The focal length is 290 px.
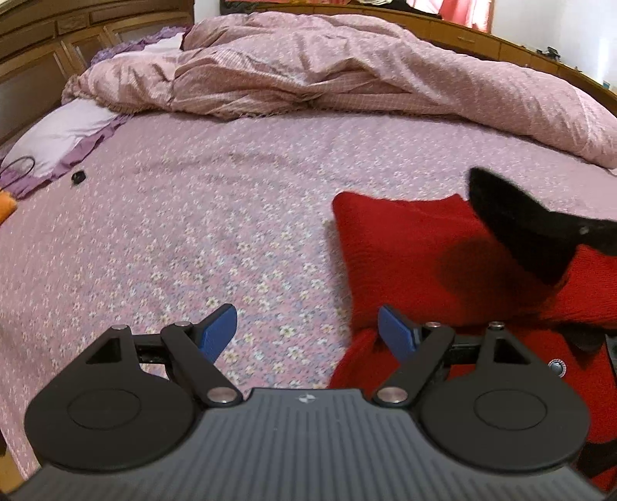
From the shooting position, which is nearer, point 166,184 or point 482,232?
point 482,232

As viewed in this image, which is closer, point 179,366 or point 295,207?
point 179,366

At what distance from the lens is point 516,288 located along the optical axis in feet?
0.655

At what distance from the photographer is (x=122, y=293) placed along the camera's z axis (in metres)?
0.237

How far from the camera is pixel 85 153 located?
47.4 cm

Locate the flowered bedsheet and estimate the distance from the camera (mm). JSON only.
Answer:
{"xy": [216, 216], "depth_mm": 321}

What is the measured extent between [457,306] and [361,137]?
1.209ft

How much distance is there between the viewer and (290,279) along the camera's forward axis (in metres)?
0.256

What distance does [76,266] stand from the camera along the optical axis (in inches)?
10.10

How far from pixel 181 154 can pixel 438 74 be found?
0.542 metres

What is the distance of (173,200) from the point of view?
0.345m

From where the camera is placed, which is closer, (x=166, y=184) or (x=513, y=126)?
(x=166, y=184)

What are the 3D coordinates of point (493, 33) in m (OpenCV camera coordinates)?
(1.680, -1.886, 1.671)

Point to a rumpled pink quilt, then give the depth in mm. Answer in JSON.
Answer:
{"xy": [347, 73], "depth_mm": 505}

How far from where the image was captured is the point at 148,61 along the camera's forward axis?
587 mm

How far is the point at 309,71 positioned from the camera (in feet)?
1.689

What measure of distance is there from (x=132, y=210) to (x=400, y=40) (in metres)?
0.621

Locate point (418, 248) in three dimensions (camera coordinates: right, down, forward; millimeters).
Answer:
(93, 6, 231)

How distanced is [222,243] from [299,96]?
416 mm

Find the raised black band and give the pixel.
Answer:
(513, 224)
